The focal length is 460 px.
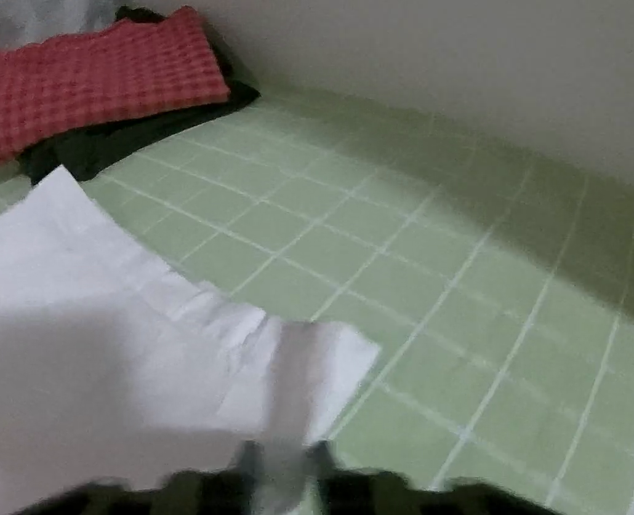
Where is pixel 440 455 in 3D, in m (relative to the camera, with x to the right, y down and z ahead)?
(0.052, 0.080, 0.173)

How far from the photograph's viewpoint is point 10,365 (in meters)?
0.22

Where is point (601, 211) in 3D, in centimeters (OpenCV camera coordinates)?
(20.5, -4.1, 28.8)

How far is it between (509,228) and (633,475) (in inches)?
6.61

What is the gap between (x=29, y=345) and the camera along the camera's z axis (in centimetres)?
22.9

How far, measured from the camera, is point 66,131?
1.173 feet

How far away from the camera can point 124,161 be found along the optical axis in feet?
1.25

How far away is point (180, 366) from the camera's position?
214 mm

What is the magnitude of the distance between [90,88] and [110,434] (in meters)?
0.32

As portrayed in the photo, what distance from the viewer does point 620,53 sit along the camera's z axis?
0.24 metres

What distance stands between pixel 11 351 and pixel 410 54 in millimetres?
369

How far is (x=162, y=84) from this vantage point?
0.39 m

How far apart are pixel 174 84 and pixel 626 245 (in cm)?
38.9

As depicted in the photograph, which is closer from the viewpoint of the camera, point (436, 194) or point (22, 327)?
point (22, 327)

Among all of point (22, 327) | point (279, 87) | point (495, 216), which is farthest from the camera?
point (279, 87)

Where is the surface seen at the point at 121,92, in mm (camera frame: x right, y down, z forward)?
(-172, -156, 373)

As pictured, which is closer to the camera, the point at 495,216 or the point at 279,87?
the point at 495,216

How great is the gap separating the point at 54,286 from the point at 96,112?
179mm

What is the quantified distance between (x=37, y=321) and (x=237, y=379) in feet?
0.46

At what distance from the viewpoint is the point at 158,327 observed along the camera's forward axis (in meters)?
0.23

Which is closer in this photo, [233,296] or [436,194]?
[233,296]

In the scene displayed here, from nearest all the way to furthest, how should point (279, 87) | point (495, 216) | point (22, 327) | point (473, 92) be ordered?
point (22, 327) < point (495, 216) < point (473, 92) < point (279, 87)

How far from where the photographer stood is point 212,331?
9.06 inches
